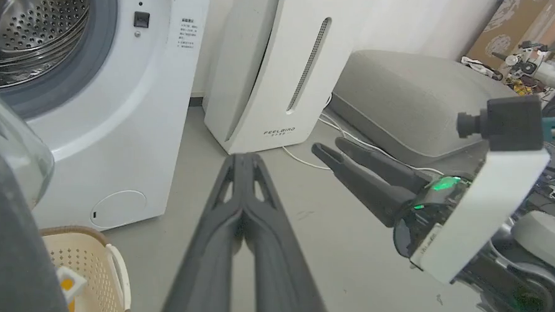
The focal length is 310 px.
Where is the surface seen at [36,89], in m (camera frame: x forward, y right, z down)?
(0.403, -0.350, -0.096)

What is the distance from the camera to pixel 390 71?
4.031 ft

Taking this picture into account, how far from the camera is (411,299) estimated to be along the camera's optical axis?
822 mm

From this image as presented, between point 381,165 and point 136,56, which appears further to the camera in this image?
point 136,56

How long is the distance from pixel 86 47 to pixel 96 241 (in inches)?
12.35

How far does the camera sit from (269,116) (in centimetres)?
98.6

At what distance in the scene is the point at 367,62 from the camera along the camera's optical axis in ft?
4.206

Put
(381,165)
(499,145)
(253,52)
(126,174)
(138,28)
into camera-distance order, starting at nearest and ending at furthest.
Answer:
(499,145) → (381,165) → (138,28) → (126,174) → (253,52)

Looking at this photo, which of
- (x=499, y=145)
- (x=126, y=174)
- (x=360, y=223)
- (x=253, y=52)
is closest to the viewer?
(x=499, y=145)

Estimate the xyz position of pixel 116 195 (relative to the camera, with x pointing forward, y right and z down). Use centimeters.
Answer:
(59.5, -32.7, 8.2)

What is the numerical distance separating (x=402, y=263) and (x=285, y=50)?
27.12 inches

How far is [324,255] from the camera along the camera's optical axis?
84.2 centimetres

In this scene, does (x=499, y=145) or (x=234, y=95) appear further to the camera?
(x=234, y=95)

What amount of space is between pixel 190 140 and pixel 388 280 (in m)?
0.731

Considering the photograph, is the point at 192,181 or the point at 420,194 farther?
the point at 192,181

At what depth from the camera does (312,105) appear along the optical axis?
1076 mm

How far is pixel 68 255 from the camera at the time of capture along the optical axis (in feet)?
1.641

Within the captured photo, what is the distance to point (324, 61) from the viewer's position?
0.944 m

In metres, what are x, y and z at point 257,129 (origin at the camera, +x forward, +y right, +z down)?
(1.002, -0.069, -0.089)

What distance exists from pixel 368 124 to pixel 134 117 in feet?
3.428

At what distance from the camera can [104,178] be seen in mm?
547

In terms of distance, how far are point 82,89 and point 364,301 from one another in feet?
2.487

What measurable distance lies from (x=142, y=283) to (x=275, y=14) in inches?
27.50
